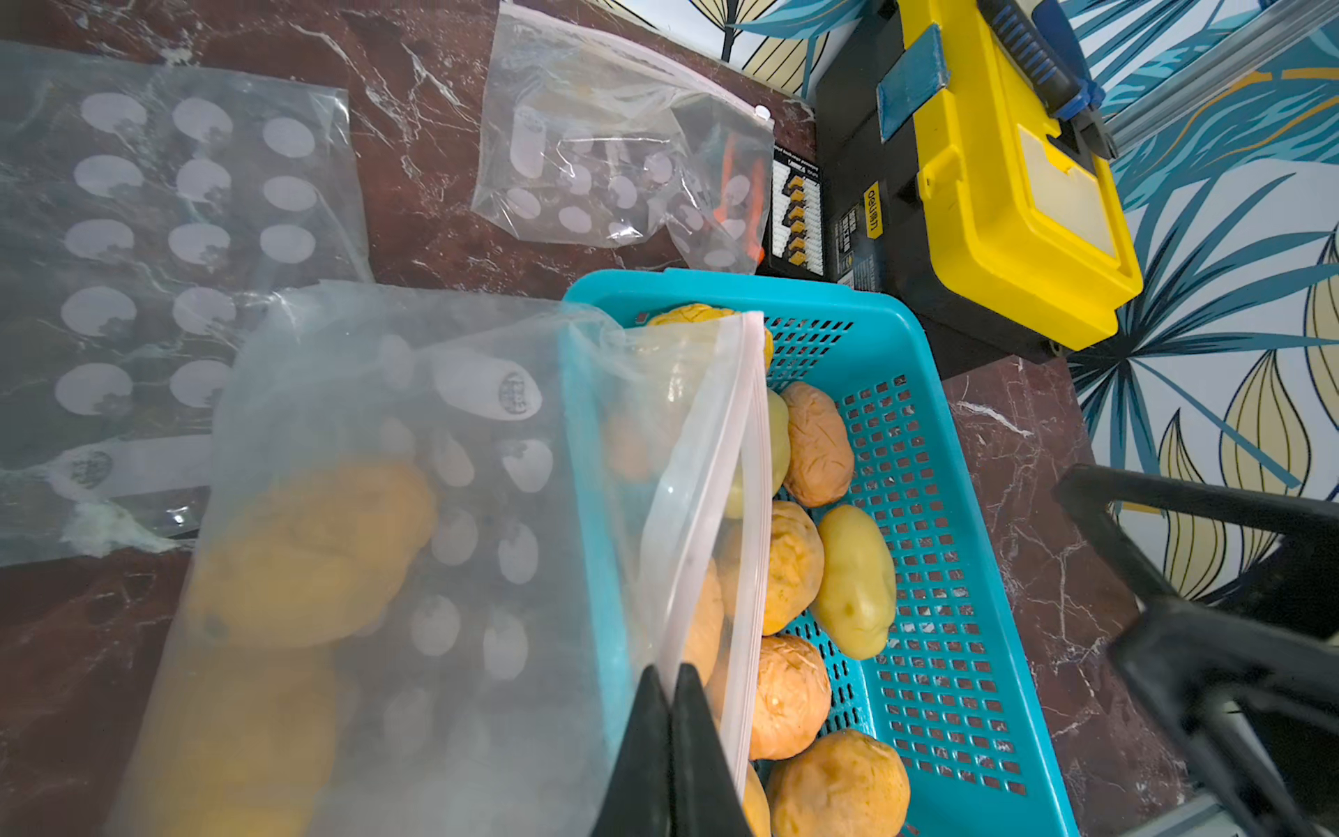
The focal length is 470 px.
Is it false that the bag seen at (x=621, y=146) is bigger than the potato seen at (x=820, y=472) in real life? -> No.
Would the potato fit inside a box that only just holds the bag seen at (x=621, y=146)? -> Yes.
